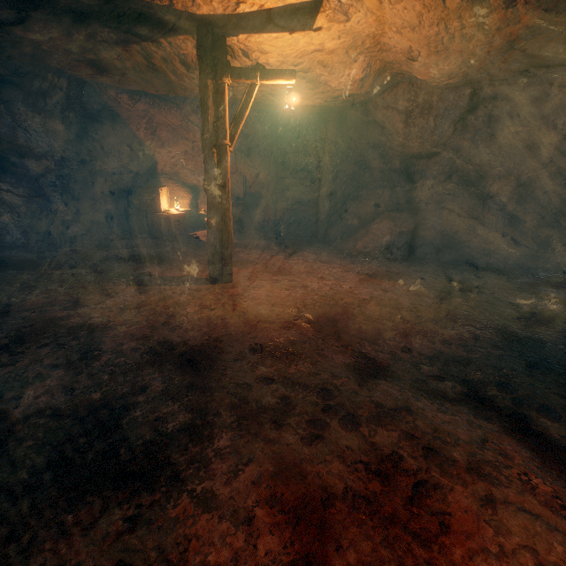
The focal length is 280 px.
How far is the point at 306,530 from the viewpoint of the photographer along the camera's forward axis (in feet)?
6.69

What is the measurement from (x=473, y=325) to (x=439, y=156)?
633 centimetres

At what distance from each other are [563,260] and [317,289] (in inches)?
323

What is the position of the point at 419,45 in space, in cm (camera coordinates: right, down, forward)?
(248, -430, 513)

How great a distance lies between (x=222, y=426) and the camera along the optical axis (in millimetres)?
2760

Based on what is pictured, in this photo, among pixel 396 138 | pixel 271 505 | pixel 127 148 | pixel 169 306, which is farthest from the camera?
pixel 127 148

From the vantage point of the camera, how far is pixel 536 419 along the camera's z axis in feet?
9.81

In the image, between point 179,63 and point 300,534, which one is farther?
point 179,63

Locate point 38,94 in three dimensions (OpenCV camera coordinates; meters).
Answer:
(-7.75, -5.98, 8.97)

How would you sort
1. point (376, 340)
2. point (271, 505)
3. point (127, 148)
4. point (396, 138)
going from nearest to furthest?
1. point (271, 505)
2. point (376, 340)
3. point (396, 138)
4. point (127, 148)

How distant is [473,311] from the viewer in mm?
5355

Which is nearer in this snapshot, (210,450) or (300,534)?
(300,534)

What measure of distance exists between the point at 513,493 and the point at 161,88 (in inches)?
405

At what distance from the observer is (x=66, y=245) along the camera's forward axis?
920cm

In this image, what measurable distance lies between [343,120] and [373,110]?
148 centimetres

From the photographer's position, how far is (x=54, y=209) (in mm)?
10008

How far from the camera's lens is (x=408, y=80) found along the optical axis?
287 inches

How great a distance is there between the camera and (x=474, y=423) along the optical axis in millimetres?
2906

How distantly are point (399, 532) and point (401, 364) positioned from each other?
7.07 ft

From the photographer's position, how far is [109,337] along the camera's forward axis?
4.21 meters

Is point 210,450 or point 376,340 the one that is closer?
point 210,450

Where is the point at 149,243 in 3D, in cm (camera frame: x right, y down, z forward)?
(-437, -129, 929)

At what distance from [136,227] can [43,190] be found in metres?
3.06
